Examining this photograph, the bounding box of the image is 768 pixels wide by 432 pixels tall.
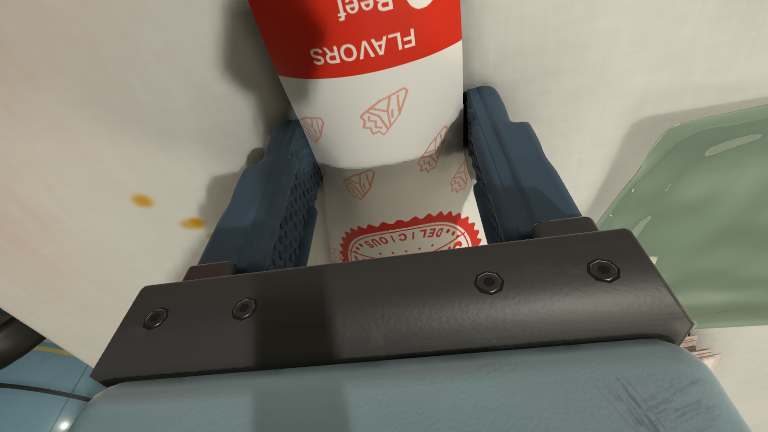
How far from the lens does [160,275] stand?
21.3 cm

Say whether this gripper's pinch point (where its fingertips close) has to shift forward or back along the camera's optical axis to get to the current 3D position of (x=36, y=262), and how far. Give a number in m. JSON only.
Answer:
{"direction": "forward", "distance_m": 0.056}

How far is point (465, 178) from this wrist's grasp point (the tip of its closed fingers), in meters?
0.038

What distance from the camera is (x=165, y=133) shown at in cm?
15.1

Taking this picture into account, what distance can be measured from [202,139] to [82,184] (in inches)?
2.63

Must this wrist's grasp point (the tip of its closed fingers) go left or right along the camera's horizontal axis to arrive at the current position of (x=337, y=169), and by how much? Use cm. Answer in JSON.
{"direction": "left", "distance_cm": 1.9}

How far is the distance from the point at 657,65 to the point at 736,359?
26.6 centimetres

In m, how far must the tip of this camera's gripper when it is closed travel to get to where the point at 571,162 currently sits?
0.079

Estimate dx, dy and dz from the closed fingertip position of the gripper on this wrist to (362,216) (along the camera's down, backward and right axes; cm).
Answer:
(3.3, -0.2, -1.0)

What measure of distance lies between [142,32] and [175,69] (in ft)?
0.046

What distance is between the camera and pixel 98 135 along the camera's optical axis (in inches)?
5.98

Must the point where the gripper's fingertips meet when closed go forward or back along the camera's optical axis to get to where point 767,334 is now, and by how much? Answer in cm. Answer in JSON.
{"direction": "forward", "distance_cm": 9.8}

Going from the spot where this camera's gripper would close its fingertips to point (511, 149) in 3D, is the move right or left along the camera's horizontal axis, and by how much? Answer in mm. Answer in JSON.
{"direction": "right", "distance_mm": 34}

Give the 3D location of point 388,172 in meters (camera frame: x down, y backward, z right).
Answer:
(-0.016, -0.133, 0.002)

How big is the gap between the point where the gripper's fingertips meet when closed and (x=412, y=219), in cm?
3.5

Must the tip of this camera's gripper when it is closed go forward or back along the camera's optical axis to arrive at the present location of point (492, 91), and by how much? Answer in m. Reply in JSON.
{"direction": "back", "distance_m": 0.020}

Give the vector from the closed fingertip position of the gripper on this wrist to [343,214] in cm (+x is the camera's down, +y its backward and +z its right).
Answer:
(3.2, -1.3, -1.9)

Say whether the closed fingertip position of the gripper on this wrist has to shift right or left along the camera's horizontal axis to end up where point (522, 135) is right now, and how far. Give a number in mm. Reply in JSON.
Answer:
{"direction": "right", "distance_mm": 38}

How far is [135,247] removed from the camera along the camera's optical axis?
0.197 meters

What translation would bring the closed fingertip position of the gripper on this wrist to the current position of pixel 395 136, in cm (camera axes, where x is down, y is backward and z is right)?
(0.6, 2.6, 0.2)
